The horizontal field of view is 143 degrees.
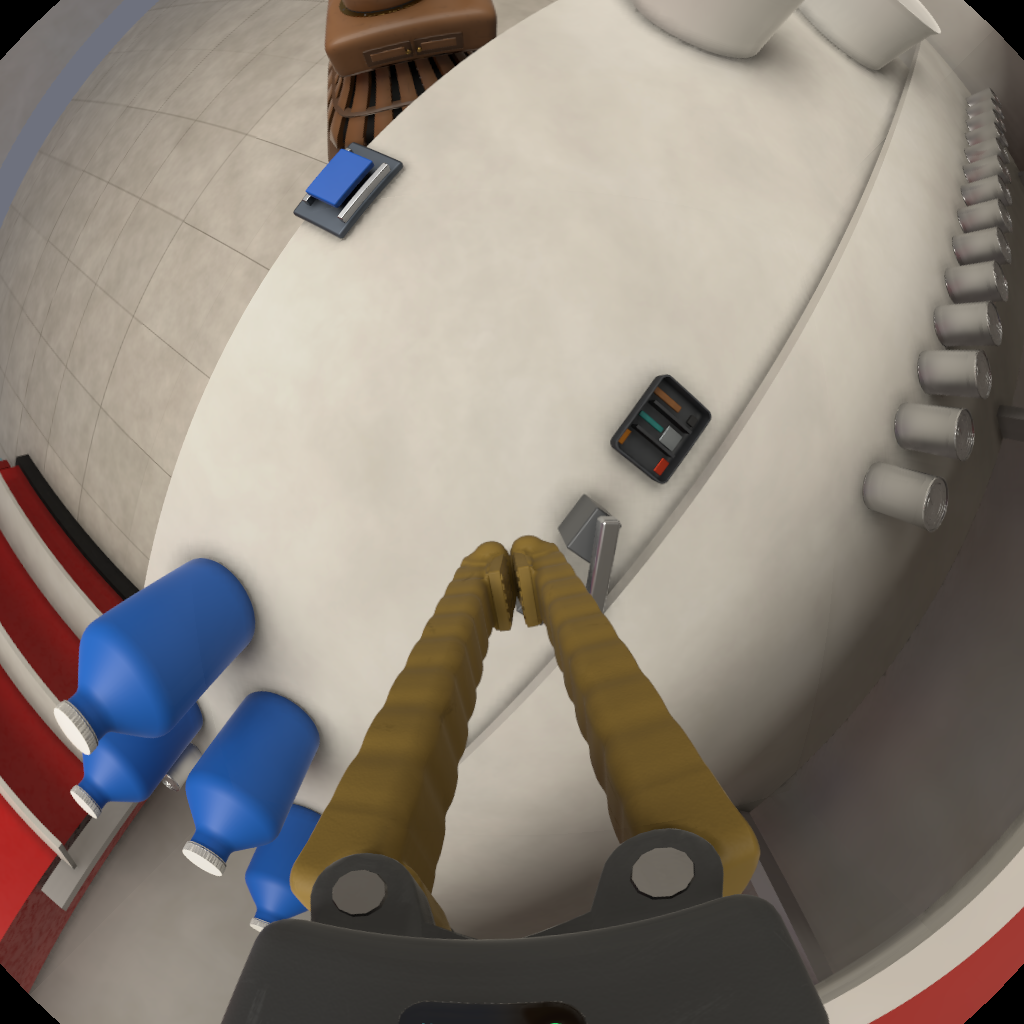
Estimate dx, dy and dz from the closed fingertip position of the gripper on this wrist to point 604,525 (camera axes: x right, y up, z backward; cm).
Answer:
(10.0, 2.1, -21.1)

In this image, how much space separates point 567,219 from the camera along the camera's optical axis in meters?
0.446

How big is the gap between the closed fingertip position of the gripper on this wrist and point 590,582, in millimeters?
258

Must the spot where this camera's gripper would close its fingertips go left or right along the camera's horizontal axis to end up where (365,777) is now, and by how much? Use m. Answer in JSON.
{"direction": "left", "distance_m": 0.032}

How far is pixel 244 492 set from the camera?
521 millimetres

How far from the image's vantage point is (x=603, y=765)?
82mm

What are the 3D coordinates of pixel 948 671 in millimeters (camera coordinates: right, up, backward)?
(957, -350, -482)

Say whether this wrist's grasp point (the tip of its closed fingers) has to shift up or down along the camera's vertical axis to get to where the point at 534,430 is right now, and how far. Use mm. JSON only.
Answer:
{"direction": "up", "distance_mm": 140}

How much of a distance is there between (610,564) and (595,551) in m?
0.024

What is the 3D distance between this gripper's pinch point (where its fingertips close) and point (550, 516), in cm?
32.0

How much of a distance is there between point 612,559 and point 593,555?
22 millimetres

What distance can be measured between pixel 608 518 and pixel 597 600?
101mm

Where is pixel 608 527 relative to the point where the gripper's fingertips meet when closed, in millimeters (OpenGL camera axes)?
(105, 19, -212)

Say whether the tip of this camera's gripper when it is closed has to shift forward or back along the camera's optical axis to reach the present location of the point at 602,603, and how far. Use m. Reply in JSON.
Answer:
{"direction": "forward", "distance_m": 0.244}

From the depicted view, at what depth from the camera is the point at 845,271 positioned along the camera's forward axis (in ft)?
1.297

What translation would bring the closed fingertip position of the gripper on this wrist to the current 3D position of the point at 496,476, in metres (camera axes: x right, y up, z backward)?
(-0.021, 0.082, -0.299)

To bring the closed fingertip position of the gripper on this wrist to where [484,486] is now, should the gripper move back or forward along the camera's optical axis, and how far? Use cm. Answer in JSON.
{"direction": "forward", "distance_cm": 30.1}

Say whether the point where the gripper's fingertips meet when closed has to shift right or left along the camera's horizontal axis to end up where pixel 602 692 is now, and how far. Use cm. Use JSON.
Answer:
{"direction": "right", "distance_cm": 2.1}

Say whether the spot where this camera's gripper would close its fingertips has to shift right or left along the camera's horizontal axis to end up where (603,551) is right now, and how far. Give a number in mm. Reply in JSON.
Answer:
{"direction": "right", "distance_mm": 102}

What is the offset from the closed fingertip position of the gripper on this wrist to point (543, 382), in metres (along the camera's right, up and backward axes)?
(0.039, 0.200, -0.271)
